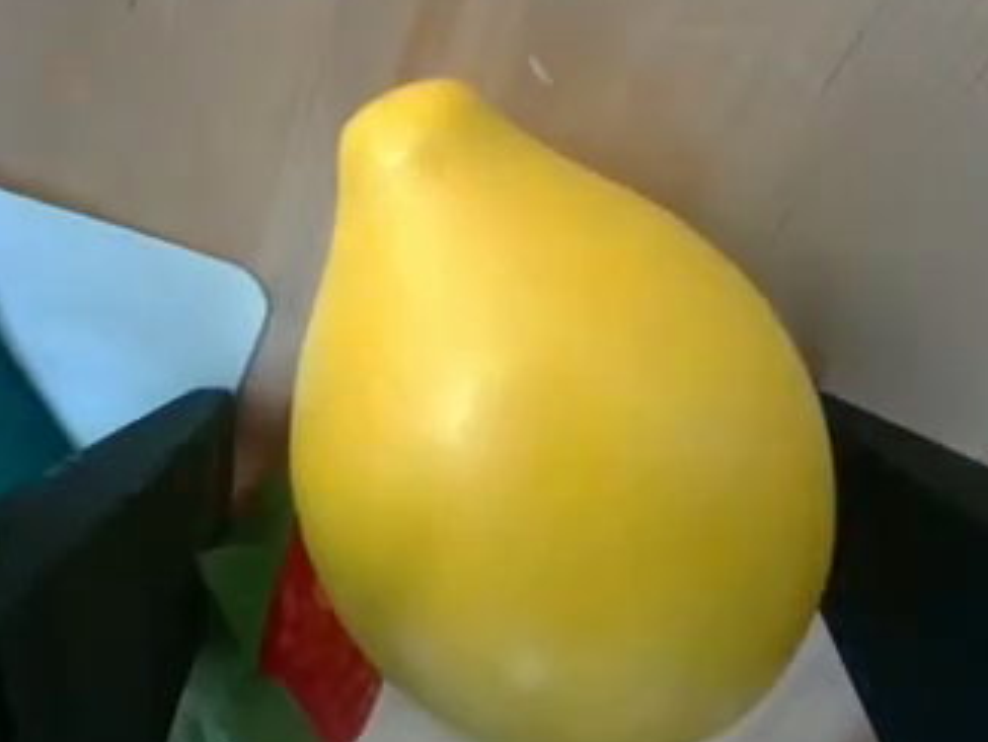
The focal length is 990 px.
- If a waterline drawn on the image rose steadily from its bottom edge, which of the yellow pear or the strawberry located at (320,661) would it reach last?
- the yellow pear
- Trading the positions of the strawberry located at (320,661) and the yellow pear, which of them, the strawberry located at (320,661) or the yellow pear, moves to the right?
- the strawberry
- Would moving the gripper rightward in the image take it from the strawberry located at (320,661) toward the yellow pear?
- yes
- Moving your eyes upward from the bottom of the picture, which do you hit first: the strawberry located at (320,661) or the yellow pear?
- the strawberry
